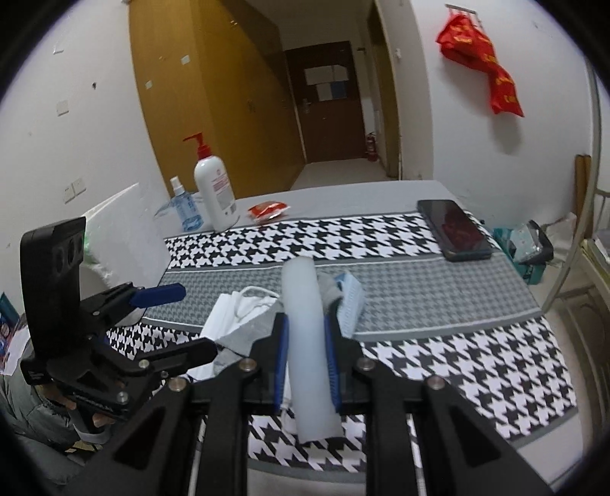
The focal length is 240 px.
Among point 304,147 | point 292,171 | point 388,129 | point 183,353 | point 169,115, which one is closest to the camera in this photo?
point 183,353

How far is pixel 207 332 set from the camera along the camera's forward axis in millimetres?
234

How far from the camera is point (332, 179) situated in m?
2.87

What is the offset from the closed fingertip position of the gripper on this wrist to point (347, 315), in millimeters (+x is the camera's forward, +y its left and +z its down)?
(59, -33, 10)

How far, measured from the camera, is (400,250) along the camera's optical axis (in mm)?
293

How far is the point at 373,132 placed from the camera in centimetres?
320.8

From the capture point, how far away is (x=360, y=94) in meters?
2.88

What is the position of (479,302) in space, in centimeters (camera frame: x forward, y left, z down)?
(19.7, -18.6, 4.6)

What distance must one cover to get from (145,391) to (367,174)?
3103mm

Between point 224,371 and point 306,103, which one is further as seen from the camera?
point 306,103

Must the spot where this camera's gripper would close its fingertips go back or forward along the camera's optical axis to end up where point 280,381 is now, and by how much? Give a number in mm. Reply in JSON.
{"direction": "back", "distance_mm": 54}

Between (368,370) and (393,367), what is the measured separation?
0.393 feet

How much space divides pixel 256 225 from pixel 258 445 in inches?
14.37

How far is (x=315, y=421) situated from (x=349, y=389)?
1.51 inches

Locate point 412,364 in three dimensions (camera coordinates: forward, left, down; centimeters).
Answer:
(16.9, -9.0, 8.8)

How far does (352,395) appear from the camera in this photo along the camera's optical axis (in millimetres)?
69

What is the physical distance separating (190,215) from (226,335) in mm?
364

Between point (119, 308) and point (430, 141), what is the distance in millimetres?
1411

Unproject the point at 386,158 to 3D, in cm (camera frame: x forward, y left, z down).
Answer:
(257.1, -99.1, -124.5)

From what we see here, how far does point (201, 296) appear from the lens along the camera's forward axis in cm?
29.2

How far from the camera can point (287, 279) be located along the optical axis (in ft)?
0.46

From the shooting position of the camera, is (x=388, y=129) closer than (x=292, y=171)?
Yes

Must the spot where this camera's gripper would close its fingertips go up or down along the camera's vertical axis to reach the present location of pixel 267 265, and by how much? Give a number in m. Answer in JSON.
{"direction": "up", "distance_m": 0.028}

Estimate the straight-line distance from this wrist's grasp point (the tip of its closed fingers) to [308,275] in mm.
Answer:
29

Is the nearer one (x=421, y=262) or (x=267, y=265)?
(x=421, y=262)

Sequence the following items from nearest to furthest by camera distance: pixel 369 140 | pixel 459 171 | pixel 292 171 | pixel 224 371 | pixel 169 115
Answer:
pixel 224 371
pixel 459 171
pixel 169 115
pixel 292 171
pixel 369 140

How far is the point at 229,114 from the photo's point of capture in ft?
4.59
